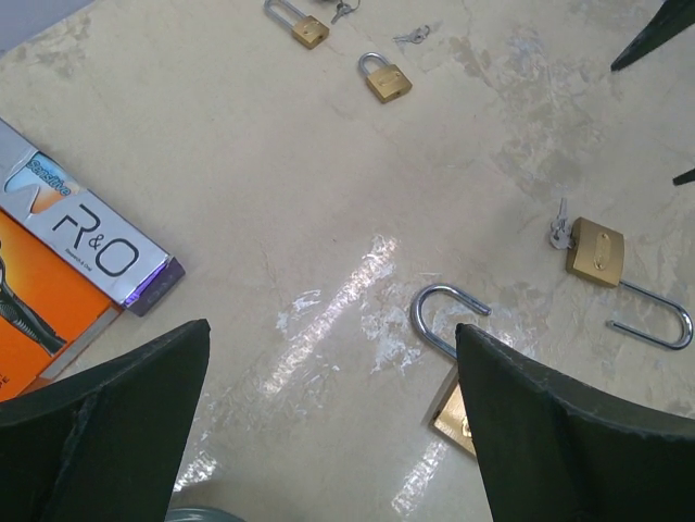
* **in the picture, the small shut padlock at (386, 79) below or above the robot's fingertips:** above
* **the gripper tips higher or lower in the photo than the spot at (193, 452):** higher
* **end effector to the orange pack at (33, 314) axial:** 85mm
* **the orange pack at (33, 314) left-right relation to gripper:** left
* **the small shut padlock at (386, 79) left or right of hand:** right
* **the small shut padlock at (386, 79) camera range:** 419mm
